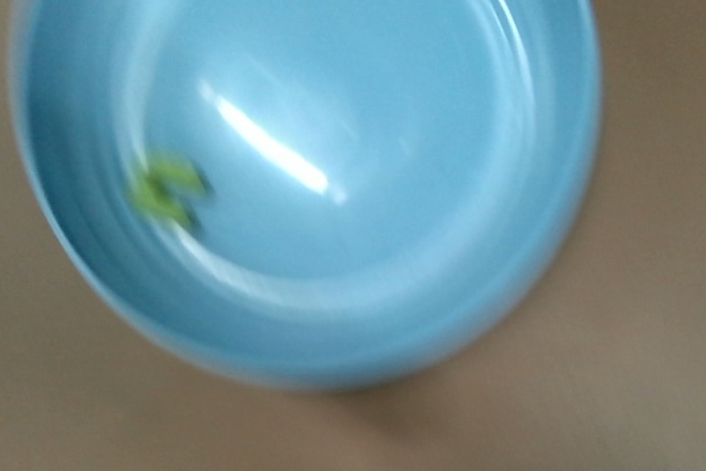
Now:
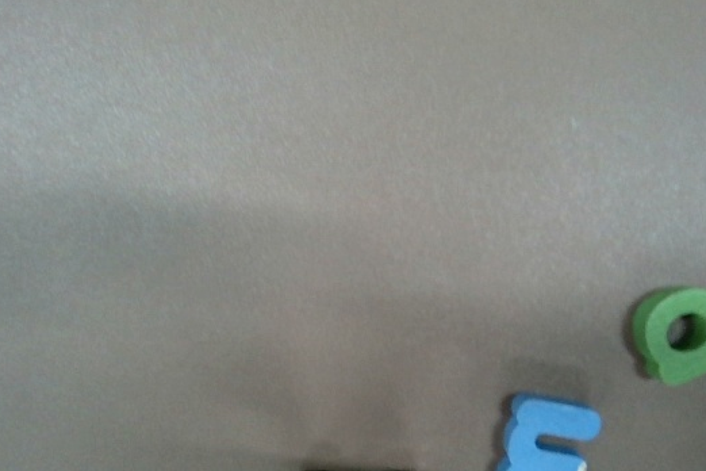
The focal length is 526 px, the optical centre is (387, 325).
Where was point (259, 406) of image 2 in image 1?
out of view
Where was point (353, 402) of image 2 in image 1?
out of view
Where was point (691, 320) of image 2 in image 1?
out of view
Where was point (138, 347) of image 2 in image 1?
out of view
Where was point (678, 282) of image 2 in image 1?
out of view
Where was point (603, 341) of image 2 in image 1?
out of view
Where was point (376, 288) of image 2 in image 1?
out of view
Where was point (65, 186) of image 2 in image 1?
out of view
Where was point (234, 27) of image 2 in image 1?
out of view
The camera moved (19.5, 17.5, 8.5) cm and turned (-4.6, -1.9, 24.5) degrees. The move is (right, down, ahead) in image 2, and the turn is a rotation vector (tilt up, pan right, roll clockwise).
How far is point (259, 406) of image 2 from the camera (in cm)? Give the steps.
In image 1: out of view, so can't triangulate
Depth: about 15.2 cm
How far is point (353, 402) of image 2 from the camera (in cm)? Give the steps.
In image 1: out of view, so can't triangulate
Depth: about 15.1 cm
